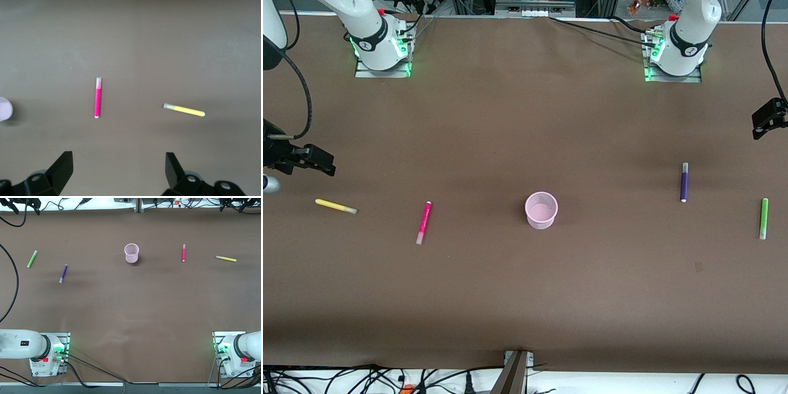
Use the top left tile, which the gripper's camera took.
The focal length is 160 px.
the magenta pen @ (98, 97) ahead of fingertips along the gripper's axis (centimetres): 35.7
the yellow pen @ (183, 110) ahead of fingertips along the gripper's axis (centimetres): 33.8
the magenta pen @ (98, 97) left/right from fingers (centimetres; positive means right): -9.3
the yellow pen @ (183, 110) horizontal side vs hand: right
